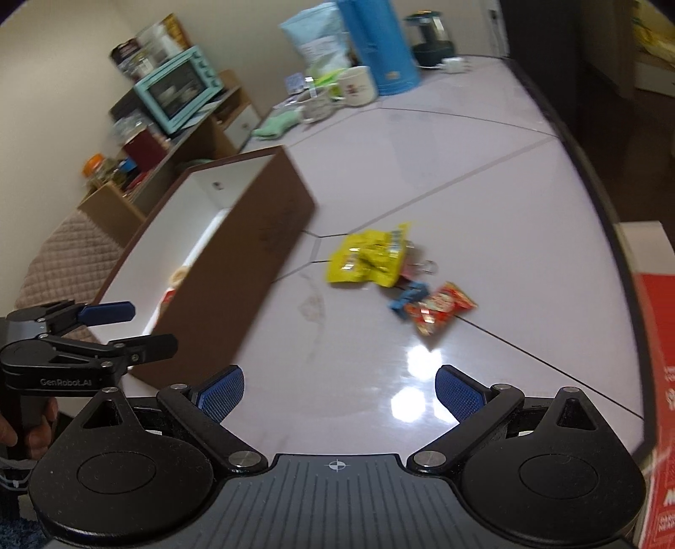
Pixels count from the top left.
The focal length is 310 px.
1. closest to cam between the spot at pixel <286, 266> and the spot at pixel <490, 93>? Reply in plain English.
It's the spot at pixel <286, 266>.
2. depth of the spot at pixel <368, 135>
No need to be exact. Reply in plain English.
552 millimeters from the camera.
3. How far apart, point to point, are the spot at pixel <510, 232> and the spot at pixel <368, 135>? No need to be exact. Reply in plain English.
~354 millimeters
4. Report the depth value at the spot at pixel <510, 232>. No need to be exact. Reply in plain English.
The spot at pixel <510, 232> sits about 326 millimeters away.
